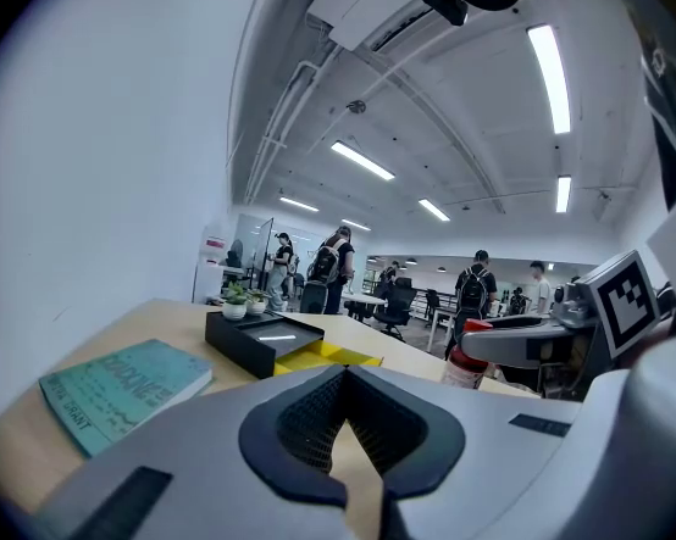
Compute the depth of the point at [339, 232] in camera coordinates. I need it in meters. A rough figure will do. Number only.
2.3
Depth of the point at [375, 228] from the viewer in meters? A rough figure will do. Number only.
5.8
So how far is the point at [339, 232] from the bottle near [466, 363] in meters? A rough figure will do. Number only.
2.3
